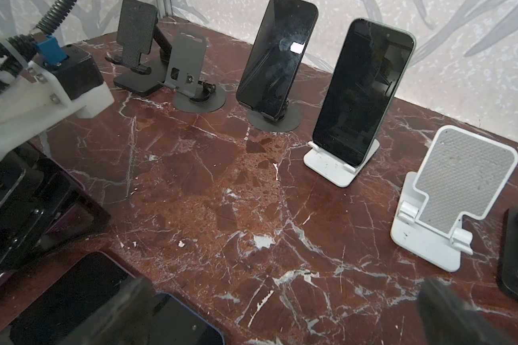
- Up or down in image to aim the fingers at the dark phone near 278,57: up
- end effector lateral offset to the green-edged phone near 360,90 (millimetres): right by 83
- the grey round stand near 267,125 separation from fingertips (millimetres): 315
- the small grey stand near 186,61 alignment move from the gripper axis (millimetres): left by 141; up by 6
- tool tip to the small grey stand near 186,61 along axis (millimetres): 325
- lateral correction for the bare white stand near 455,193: right
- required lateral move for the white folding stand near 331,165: right
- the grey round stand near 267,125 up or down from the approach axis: down
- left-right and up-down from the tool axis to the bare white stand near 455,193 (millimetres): right by 162; down by 71
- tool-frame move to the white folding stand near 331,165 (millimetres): right by 59; down by 94; forward by 227
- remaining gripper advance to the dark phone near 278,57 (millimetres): 304
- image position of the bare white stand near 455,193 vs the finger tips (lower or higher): higher
